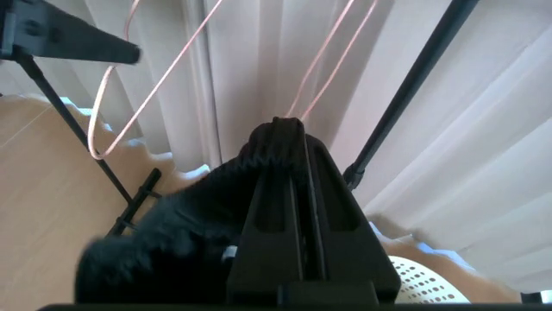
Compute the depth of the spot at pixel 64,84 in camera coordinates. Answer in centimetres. Roughly 113.1 centimeters
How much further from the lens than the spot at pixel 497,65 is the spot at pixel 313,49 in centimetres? Roughly 15.0 centimeters
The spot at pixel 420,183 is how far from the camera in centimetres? Roughly 82.8 centimeters
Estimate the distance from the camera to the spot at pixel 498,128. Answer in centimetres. Roughly 57.6 centimeters
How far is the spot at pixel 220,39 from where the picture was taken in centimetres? Roughly 69.2 centimeters
